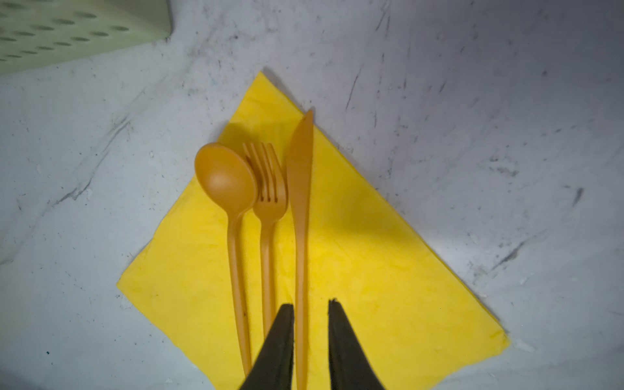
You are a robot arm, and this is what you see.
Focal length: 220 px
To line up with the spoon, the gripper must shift left.
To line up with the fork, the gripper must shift left.
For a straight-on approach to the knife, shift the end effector 0.1 in left and 1.9 in up.
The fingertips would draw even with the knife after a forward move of 2.4 in.
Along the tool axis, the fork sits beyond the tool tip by 2.2 in.
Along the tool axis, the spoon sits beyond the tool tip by 2.2 in.
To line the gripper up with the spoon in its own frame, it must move 1.5 in up.
